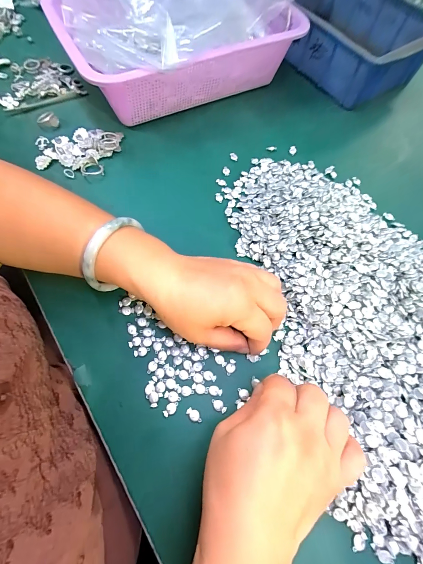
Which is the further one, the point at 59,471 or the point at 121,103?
the point at 121,103

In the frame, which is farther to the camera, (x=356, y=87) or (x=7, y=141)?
(x=356, y=87)

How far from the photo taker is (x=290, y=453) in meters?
0.161

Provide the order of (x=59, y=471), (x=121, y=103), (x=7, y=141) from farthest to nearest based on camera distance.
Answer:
(x=7, y=141) → (x=121, y=103) → (x=59, y=471)

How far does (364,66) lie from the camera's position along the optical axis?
354 millimetres

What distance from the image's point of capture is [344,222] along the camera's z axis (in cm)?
27.9

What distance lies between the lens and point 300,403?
0.621ft

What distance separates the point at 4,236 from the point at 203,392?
0.683 ft

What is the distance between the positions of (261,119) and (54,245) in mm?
334

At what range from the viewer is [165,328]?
25.8 centimetres

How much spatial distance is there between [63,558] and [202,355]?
5.87 inches

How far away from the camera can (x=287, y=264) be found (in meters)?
0.276

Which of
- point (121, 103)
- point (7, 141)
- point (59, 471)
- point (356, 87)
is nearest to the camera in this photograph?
point (59, 471)

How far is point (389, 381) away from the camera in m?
0.230

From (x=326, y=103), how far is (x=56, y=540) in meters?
0.548

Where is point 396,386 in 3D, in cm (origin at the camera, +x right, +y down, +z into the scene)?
(15.2, 8.5, 22.7)

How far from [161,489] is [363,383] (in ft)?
0.601

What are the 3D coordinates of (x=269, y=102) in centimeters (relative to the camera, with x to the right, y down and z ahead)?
(8.8, -27.3, 40.4)

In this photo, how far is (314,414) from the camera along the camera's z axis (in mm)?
184

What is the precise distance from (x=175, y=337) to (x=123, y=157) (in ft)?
0.798

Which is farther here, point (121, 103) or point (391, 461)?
point (121, 103)

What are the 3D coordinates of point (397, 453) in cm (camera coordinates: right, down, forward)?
(13.7, 12.6, 20.5)

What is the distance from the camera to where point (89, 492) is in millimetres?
160
